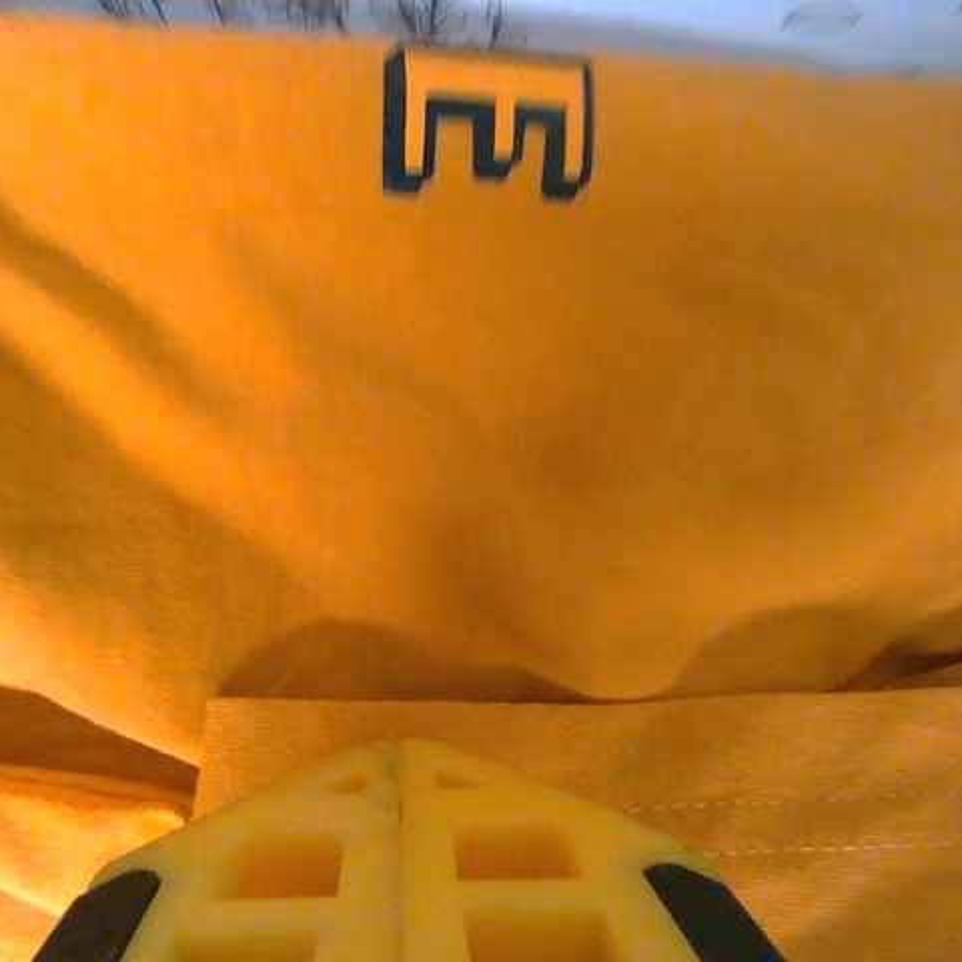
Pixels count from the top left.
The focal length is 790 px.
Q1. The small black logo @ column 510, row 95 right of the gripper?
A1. yes

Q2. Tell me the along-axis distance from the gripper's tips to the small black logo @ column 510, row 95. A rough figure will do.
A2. around 0.03 m

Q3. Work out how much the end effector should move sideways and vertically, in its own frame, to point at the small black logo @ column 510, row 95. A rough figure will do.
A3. right: 0.01 m and up: 0.07 m

